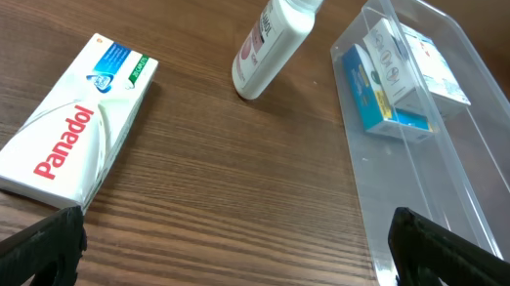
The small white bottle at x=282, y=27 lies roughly 17.1 centimetres from the fingertips.
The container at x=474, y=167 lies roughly 32.0 centimetres from the fingertips.
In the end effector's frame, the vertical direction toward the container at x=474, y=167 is down.
